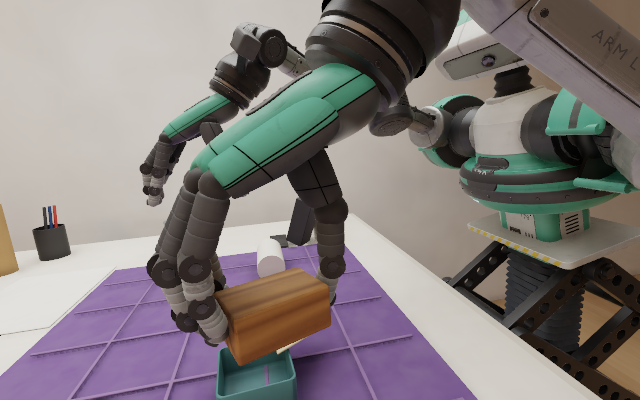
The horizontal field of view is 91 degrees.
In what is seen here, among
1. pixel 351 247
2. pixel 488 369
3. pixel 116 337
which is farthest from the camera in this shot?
pixel 351 247

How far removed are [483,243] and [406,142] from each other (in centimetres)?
81.1

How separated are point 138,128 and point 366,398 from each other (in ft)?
4.845

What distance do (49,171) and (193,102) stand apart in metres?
0.699

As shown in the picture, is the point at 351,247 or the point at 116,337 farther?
the point at 351,247

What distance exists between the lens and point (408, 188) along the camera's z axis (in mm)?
1760

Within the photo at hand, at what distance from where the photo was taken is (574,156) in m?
0.527

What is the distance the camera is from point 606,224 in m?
0.651

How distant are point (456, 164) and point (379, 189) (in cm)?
90.1

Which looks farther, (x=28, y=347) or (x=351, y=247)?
(x=351, y=247)

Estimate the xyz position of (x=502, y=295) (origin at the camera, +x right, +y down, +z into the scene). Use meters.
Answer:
(1.171, 0.613, 2.024)

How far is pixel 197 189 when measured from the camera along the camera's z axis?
5.77 inches

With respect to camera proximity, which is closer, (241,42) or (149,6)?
(241,42)

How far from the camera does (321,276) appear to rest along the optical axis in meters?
0.203

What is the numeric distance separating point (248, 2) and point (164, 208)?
1036 mm

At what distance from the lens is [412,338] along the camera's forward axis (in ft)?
1.773

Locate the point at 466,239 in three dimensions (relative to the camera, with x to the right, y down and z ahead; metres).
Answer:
(0.880, 0.237, 1.895)

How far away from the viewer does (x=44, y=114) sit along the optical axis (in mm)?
1360

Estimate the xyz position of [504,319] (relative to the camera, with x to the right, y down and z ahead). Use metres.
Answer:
(0.372, 0.241, 0.637)

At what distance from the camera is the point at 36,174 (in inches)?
54.91

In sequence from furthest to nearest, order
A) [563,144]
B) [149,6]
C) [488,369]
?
1. [149,6]
2. [563,144]
3. [488,369]

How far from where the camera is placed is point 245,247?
1099 millimetres

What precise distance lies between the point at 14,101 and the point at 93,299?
3.745ft
